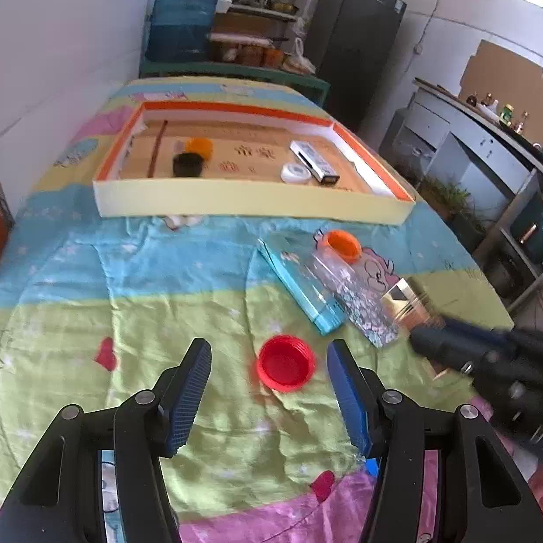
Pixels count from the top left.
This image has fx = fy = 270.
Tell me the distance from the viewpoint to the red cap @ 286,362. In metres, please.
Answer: approx. 0.143 metres
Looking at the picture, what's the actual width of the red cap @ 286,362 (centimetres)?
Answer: approx. 3.1 centimetres
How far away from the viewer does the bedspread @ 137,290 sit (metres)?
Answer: approx. 0.151 metres
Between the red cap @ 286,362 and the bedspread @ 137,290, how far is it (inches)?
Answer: approx. 3.9 inches
